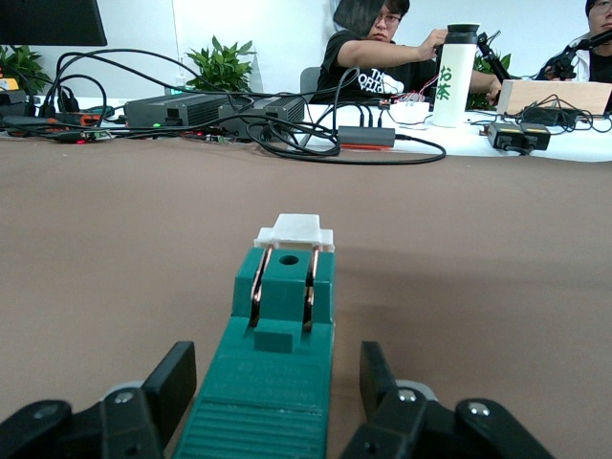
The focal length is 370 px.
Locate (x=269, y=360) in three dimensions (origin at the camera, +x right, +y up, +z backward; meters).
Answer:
(-0.014, -0.046, -0.134)

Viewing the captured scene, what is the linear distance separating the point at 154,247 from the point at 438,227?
0.768ft

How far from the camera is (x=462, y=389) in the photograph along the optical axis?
16.3 cm

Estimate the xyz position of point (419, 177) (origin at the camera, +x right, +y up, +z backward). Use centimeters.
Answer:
(13.5, 6.9, -45.3)

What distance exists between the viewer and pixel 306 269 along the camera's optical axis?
0.525 feet

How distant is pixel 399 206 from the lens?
364 mm

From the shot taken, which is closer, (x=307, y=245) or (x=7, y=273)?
(x=307, y=245)

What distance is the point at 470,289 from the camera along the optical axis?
0.23m

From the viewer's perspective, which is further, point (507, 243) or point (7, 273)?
point (507, 243)

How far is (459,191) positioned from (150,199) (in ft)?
1.07

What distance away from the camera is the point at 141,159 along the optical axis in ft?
1.66

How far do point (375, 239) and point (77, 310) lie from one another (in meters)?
0.21

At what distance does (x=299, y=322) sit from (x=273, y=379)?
0.096ft

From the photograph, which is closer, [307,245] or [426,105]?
[307,245]

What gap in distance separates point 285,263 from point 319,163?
1.153 feet

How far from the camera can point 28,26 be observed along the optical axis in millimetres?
704

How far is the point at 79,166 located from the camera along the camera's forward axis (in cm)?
46.9

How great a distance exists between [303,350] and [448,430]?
5.6 cm

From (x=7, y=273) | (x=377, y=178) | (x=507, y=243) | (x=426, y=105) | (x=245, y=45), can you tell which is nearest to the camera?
(x=7, y=273)

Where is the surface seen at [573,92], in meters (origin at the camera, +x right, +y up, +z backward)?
(0.722, 0.387, -1.003)

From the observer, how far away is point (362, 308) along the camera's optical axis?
215 mm

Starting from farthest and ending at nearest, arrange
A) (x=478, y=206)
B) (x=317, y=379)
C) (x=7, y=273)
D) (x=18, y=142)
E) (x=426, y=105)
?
(x=426, y=105) > (x=18, y=142) > (x=478, y=206) > (x=7, y=273) > (x=317, y=379)

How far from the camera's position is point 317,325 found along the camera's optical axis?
15.1cm
